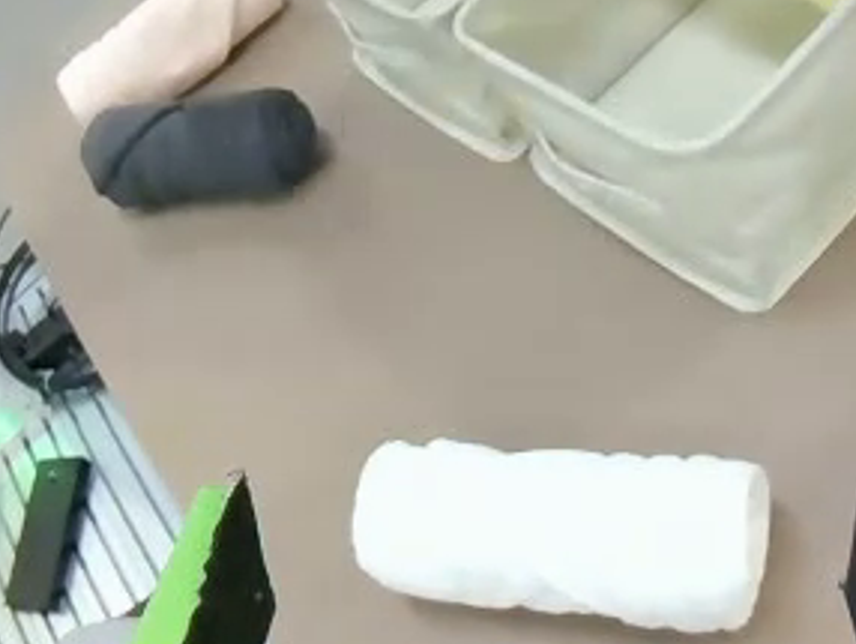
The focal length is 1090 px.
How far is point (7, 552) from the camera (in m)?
0.90
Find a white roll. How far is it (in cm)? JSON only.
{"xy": [647, 543], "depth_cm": 47.4}
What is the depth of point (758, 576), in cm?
47.2
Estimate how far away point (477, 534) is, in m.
0.51
